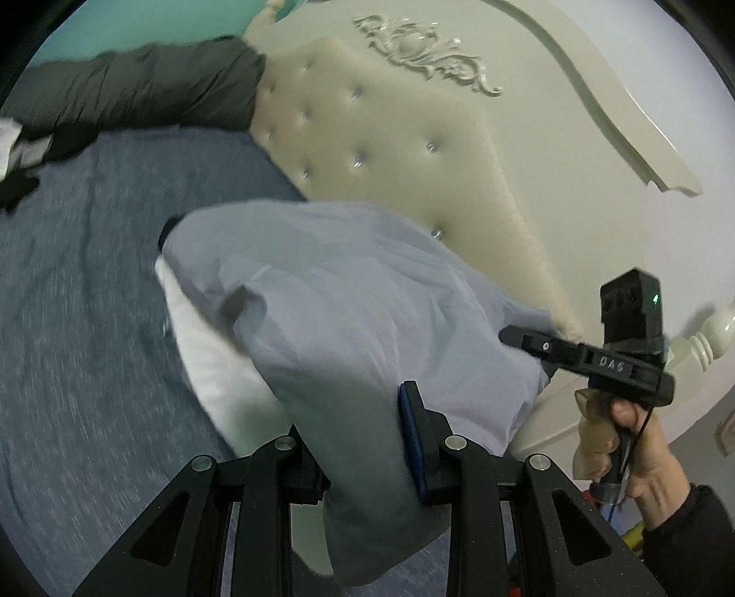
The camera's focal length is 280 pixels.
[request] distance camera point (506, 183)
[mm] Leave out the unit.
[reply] 312
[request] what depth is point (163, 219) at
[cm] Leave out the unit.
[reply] 31.8
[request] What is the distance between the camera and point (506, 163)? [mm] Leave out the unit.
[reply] 308
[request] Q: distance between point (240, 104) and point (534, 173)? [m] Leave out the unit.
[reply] 0.630
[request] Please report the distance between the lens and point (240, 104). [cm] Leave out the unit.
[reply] 47.2
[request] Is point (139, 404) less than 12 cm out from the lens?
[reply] no
